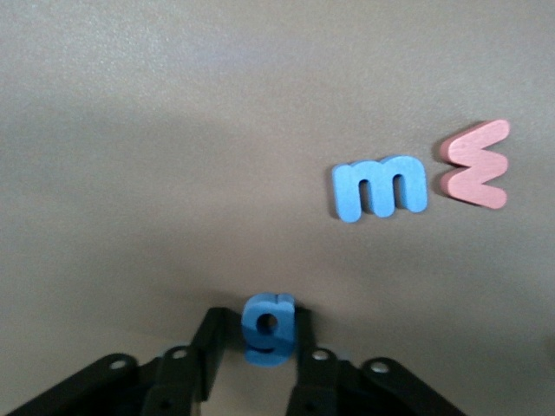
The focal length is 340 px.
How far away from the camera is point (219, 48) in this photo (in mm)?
132

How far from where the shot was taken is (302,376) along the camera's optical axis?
107mm

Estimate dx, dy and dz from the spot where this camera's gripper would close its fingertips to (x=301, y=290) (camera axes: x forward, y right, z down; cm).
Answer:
(-1.3, 2.0, -2.7)

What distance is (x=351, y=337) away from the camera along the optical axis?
0.510 ft

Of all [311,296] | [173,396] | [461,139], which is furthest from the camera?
[311,296]

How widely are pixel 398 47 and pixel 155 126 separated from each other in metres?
0.102

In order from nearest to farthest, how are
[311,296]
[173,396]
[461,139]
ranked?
[173,396] < [461,139] < [311,296]

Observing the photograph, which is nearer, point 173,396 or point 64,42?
point 173,396

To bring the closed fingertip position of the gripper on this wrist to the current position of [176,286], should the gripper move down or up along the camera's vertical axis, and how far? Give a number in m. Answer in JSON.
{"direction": "up", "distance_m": 0.028}

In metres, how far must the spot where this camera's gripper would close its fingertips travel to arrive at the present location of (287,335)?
0.024

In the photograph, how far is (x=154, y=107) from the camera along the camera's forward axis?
0.136 meters

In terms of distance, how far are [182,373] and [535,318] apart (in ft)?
0.510

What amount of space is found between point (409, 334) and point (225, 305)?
0.283 ft

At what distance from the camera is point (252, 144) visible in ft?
0.456

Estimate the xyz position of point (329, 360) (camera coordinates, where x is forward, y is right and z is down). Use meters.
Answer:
(0.116, 0.017, 0.051)

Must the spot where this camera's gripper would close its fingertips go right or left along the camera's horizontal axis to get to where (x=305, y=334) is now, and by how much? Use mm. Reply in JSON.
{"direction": "right", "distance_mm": 21}

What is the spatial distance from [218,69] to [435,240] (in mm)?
116

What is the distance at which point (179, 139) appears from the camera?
0.455 feet

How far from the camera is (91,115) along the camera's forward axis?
0.137 meters

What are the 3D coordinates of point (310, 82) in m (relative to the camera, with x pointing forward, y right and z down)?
(0.134, 0.012, -0.052)

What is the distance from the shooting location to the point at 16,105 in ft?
0.448

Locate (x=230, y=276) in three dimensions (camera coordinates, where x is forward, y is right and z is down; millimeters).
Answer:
(150, -22, 29)

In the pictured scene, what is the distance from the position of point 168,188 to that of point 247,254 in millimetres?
44

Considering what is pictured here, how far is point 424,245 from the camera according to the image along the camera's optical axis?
0.481 feet

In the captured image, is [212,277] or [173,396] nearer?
[173,396]

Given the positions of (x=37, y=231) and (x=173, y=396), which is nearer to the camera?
(x=173, y=396)

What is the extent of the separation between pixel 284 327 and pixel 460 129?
111 mm
